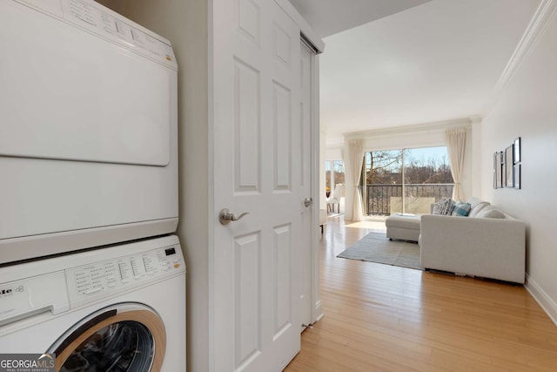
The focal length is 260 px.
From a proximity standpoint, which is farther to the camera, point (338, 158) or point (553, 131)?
point (338, 158)

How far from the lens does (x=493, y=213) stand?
3023mm

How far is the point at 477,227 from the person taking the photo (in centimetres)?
293

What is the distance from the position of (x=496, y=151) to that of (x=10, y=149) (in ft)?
18.6

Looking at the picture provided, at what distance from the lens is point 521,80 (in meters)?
3.08

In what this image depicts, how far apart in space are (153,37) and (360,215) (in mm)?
7115

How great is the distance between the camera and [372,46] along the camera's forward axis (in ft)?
9.49

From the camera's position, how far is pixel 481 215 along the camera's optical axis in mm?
3125

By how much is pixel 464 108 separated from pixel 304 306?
5.40 meters

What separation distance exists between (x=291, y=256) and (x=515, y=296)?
8.07 feet

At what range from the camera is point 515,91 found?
3342mm

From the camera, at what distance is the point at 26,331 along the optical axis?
684 mm

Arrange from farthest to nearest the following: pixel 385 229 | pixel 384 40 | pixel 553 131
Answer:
1. pixel 385 229
2. pixel 384 40
3. pixel 553 131

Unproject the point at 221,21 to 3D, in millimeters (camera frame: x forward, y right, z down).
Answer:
(1087, -236, -681)

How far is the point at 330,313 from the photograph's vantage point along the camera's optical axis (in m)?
2.18

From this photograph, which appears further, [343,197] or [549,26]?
[343,197]

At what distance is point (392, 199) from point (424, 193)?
78 cm

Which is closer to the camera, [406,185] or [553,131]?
[553,131]

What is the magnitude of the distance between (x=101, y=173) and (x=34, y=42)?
404 millimetres

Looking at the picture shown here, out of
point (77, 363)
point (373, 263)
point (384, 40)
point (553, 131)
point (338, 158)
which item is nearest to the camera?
point (77, 363)

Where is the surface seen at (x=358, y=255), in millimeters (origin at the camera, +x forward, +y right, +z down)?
(3885, 1177, 1030)

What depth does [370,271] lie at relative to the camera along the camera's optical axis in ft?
10.5

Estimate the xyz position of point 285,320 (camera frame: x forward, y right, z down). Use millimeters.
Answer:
(1524, 43, 778)
